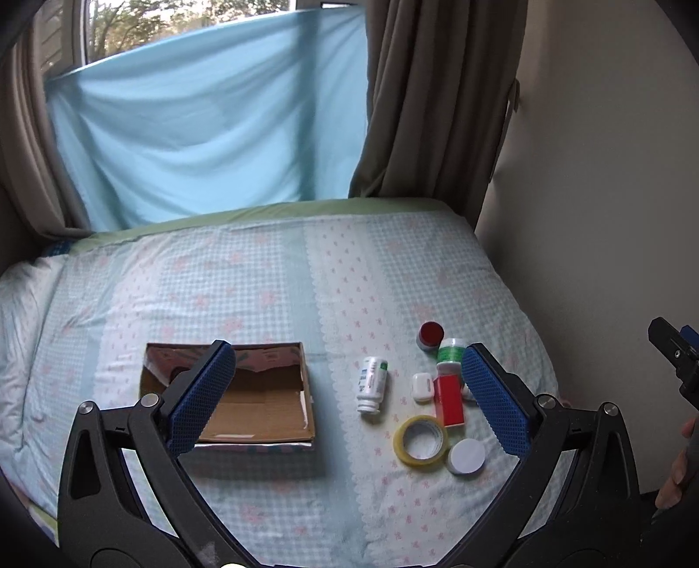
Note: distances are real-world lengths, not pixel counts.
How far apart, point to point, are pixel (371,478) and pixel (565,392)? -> approx. 64.1 centimetres
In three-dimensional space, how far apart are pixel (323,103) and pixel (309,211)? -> approx. 39.1 centimetres
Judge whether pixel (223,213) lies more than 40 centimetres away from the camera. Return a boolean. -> true
